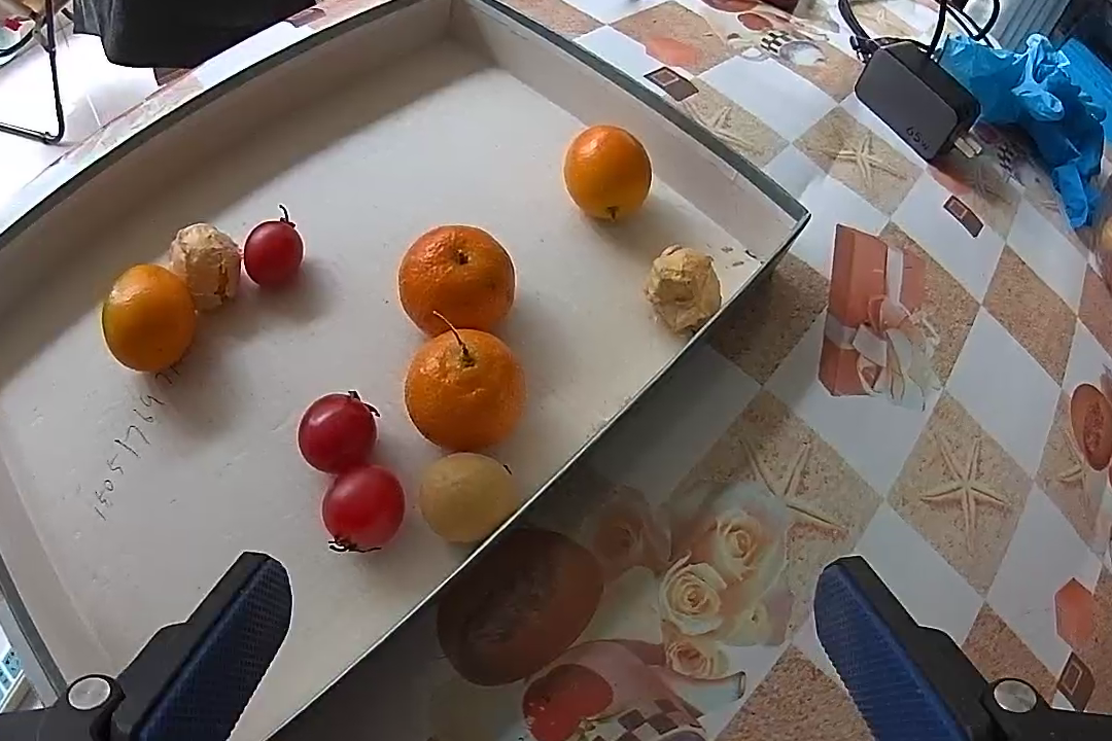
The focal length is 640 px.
Would the yellow-brown round fruit at <466, 496> need a longer hook than the black charger at <919, 100> to pull it in to the camera? Format: JSON

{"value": "no"}

Which wording, farther from or closer to, turns 'the yellow-brown round fruit at <466, 496> is ___ the lens than the black charger at <919, 100>' into a correct statement? Format: JSON

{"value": "closer to"}

In a NumPy image array indexed as img[row, col] with row 0 at the top, is the row index of the yellow-brown round fruit at <466, 496> smaller than that of the black charger at <919, 100>? Format: JSON

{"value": "no"}

If a tool sweeps the yellow-brown round fruit at <466, 496> leftward in the camera image, does the yellow-brown round fruit at <466, 496> get closer to the black charger at <919, 100>? Format: JSON

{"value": "no"}

A tool is carried from the black charger at <919, 100> straight over to the yellow-brown round fruit at <466, 496>. Does it head right or left in the picture? Format: JSON

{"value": "left"}

